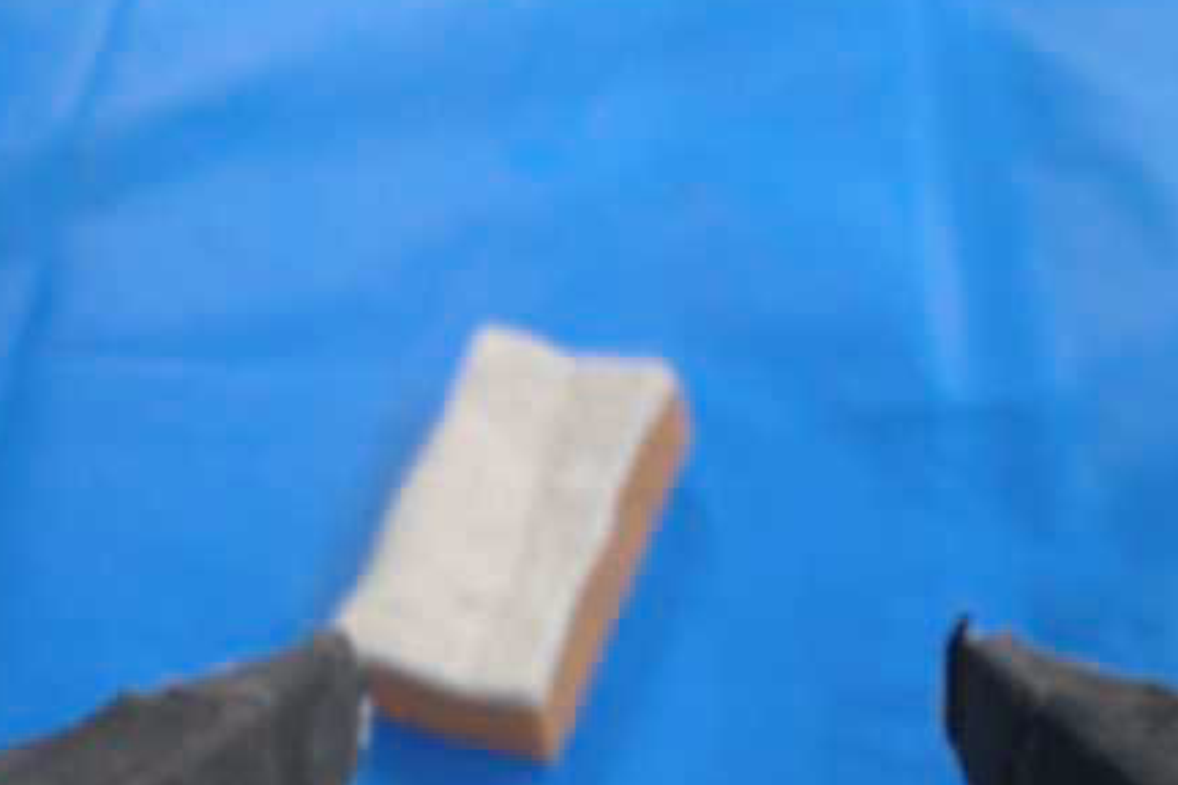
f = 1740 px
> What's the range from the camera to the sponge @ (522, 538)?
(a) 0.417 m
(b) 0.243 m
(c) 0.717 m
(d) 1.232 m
(a)
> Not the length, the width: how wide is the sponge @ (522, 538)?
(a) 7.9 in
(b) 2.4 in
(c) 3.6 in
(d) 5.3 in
(b)
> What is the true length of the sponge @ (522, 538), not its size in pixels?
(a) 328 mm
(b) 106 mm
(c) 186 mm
(b)
